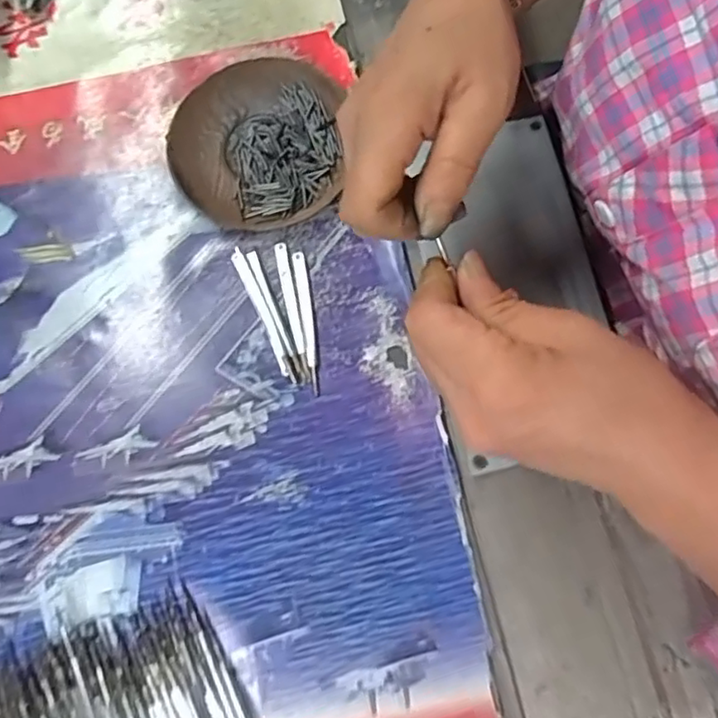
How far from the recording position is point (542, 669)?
13.78 inches

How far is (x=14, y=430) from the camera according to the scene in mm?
358

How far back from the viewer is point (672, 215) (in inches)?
10.70

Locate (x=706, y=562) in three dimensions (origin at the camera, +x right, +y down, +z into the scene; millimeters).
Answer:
(127, 72, 259)

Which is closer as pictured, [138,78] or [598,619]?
[598,619]

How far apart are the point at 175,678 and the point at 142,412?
0.441 feet

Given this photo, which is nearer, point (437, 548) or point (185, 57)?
point (437, 548)

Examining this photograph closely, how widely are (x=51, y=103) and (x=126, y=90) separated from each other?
51mm

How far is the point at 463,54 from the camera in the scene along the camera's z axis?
23.7cm

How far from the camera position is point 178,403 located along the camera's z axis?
364 millimetres

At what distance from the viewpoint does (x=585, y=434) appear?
0.783 feet

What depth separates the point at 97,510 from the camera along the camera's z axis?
0.355 metres

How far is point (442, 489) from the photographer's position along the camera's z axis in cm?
35.9

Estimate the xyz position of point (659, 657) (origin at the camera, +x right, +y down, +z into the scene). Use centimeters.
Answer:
(14.7, 14.3, 35.3)

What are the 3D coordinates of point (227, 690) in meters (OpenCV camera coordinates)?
(-0.068, 0.161, 0.338)

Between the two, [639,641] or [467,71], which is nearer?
[467,71]

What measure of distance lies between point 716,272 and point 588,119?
0.101 meters

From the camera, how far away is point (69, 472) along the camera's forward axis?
0.357 m

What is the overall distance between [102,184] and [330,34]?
0.184 metres

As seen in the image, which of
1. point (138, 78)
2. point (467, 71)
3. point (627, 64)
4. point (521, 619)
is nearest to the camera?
point (467, 71)

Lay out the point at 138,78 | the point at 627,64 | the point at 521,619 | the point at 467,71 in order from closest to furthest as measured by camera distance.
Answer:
1. the point at 467,71
2. the point at 627,64
3. the point at 521,619
4. the point at 138,78

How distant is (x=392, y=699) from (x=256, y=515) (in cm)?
11.1

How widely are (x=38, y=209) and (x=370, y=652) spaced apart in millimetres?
324
